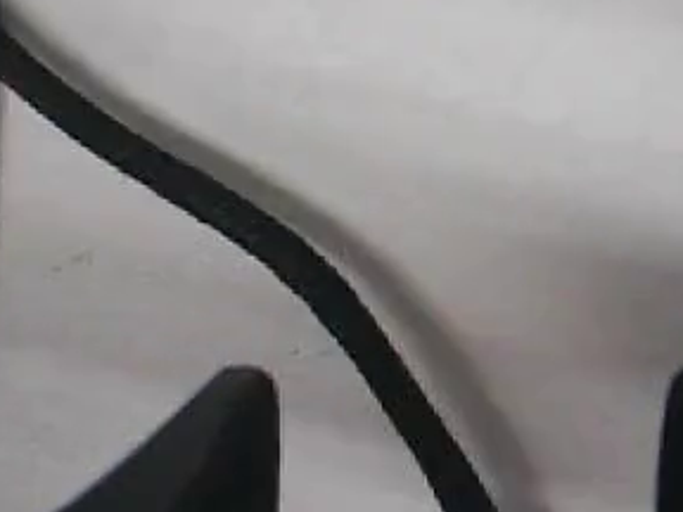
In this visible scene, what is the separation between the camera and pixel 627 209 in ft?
0.570

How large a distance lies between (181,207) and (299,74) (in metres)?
0.031

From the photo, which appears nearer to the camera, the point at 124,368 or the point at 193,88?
the point at 193,88

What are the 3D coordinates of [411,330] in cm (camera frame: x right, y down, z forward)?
(1.2, 1.2, 19.3)

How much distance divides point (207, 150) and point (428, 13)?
0.045 metres

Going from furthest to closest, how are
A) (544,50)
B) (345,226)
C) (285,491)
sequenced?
(285,491)
(345,226)
(544,50)

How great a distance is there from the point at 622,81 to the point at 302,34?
5.0 cm

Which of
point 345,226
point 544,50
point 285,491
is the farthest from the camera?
point 285,491

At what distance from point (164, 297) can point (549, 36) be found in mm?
82

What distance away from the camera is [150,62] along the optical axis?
192mm

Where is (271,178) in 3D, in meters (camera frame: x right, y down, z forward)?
(-0.011, -0.013, 0.192)

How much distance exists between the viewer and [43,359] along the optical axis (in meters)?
0.220

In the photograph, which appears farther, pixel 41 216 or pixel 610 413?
pixel 41 216

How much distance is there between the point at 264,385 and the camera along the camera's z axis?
0.115 m

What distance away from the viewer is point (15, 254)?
0.215 meters

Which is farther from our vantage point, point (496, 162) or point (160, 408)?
point (160, 408)

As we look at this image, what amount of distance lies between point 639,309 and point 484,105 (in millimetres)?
40

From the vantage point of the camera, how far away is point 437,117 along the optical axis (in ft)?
0.587

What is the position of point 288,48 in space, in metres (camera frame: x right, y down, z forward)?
(-0.008, -0.033, 0.183)

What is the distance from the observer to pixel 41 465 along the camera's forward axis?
0.229 m

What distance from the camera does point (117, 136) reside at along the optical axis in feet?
0.649

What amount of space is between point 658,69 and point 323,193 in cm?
5.7

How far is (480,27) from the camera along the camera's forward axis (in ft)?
0.563
